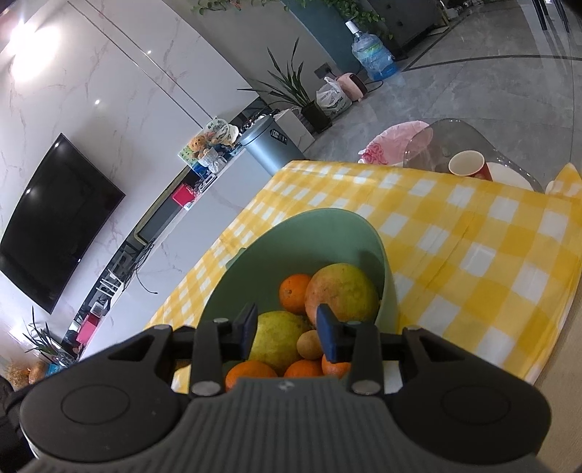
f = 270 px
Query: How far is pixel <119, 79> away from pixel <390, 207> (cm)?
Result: ~202.5 cm
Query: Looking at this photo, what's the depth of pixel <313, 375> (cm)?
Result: ~18.6 cm
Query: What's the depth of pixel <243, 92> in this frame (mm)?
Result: ~1798 mm
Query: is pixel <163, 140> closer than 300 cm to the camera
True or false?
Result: true
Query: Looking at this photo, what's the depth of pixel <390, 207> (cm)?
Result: ~30.6 cm
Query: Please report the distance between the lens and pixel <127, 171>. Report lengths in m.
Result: ~1.623 m
